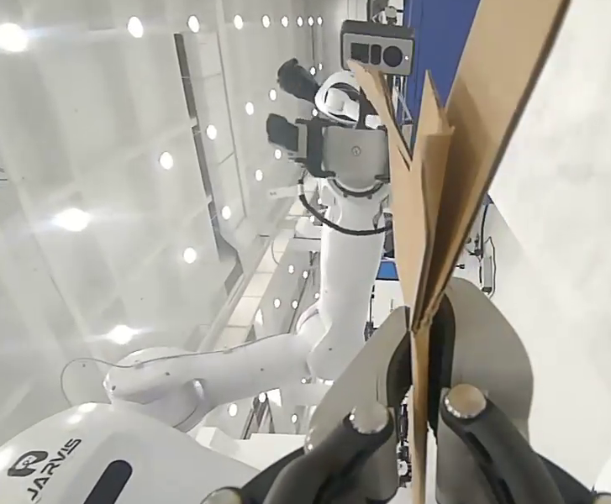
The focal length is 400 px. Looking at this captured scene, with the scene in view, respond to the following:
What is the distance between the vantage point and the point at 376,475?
80 mm

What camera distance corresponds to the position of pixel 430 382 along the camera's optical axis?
0.10 meters

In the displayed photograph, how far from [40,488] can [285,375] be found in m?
0.35

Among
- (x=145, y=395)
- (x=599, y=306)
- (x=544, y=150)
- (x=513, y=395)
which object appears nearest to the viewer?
(x=513, y=395)

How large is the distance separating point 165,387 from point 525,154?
0.60m

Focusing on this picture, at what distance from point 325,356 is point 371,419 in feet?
1.85

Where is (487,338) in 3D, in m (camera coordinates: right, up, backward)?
(0.047, -0.022, -0.094)

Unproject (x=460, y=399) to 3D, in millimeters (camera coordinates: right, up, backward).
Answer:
(33, -31, -78)

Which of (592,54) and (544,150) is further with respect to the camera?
(544,150)

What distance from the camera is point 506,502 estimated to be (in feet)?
0.19

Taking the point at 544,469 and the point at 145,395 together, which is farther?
the point at 145,395

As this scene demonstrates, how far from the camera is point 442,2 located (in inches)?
45.36

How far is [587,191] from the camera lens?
0.29 metres

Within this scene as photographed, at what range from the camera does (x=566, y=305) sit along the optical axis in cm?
30.2

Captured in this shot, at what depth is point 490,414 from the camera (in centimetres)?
7.3

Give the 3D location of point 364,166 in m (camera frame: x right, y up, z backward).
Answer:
(0.059, 0.079, -0.381)

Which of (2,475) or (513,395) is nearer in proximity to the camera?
(513,395)

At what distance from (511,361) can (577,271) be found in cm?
26.4

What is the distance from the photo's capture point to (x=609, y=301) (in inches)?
9.43

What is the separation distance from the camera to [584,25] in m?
0.32

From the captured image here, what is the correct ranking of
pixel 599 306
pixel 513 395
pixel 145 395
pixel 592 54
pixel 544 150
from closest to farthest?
pixel 513 395 < pixel 599 306 < pixel 592 54 < pixel 544 150 < pixel 145 395

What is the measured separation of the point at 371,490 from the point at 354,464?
1.0 cm

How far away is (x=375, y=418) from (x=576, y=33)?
16.48 inches
